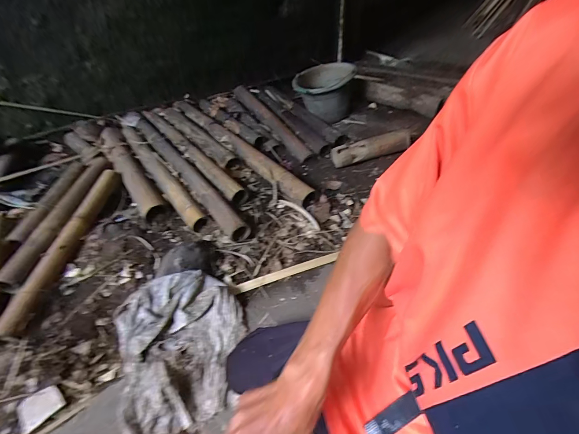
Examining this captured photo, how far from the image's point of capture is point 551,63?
172 mm

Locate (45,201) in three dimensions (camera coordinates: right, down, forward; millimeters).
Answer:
(-762, -47, 957)

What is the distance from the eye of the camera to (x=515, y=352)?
0.197 metres

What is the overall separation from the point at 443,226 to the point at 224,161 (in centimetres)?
97.5

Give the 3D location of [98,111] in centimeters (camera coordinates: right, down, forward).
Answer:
(-80.4, -44.5, 129.3)

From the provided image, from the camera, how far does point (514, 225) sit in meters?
0.190

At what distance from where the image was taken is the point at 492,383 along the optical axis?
213mm

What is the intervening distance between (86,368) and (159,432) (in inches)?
11.33

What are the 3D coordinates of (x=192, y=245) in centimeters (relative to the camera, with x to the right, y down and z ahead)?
(-25.5, 7.6, 80.5)

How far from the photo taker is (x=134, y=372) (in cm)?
64.2

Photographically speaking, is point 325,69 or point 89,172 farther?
point 325,69

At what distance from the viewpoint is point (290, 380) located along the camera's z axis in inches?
12.08

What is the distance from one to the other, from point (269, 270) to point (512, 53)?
745mm

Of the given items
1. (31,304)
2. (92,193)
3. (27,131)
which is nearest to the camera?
(31,304)

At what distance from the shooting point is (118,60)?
1224 millimetres

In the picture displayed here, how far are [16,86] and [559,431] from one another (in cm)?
160.3

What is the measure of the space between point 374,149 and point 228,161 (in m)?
0.570

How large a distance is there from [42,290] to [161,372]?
41.7cm

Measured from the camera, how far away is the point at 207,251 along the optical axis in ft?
2.759

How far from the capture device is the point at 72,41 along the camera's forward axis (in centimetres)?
109.5

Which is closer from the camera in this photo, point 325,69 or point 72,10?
point 72,10

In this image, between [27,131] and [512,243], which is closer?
[512,243]

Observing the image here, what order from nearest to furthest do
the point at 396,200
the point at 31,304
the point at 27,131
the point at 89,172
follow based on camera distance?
the point at 396,200 < the point at 31,304 < the point at 89,172 < the point at 27,131
